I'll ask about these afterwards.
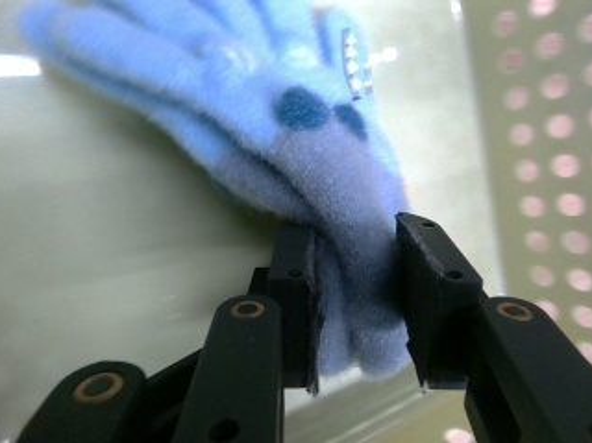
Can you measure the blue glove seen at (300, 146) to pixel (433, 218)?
Roughly 10.2 cm.

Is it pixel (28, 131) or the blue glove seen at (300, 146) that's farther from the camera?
I think pixel (28, 131).

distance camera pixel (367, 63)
Somewhere near 12.3 cm.

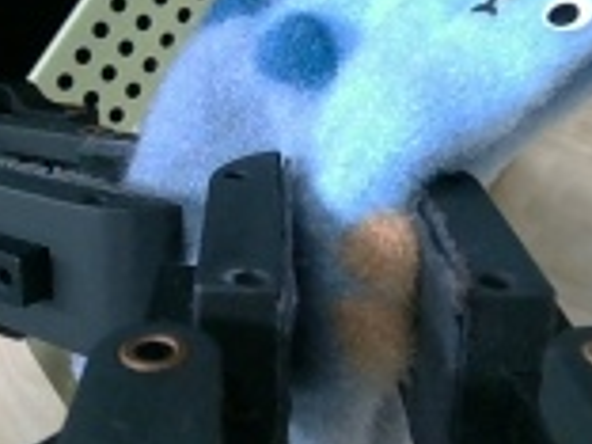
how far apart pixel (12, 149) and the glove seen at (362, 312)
Approximately 10.3 cm.

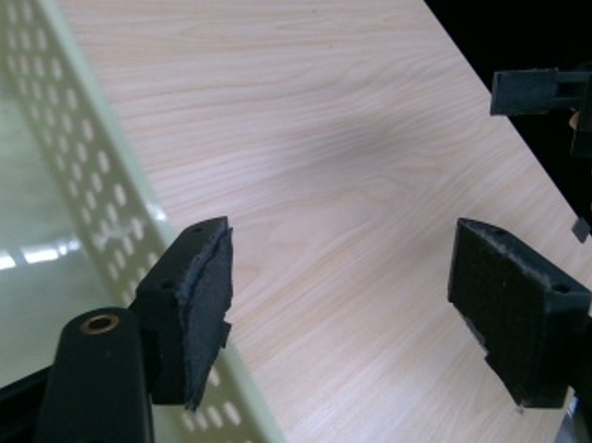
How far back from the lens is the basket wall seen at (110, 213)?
About 16.7 cm.

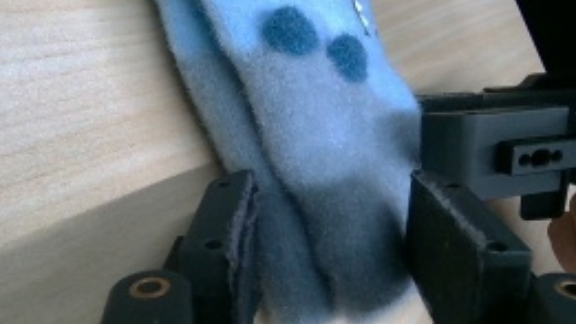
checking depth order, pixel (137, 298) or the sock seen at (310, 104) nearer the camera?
Pixel (137, 298) is closer.

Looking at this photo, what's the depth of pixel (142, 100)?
Estimated at 10.5 cm.

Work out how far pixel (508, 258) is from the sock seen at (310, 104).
Best guess: 5.6 cm.

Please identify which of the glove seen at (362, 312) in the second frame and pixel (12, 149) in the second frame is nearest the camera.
Should be the glove seen at (362, 312) in the second frame.

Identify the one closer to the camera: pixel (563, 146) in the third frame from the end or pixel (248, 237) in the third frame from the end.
Pixel (248, 237) in the third frame from the end is nearer the lens.

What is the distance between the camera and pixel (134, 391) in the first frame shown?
Roughly 5.6 cm from the viewpoint.

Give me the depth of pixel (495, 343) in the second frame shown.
Roughly 7.4 cm from the viewpoint.

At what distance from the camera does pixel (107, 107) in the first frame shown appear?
I'd say 12.0 cm.

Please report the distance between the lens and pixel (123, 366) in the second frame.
Roughly 6.6 cm.

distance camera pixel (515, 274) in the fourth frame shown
About 6.8 cm.

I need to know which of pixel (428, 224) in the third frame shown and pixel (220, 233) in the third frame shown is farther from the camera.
I'd go with pixel (428, 224) in the third frame shown.

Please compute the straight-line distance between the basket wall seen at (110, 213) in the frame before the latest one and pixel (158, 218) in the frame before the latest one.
Best guess: 3.7 cm.

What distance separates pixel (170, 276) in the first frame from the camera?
Approximately 12.8 cm.

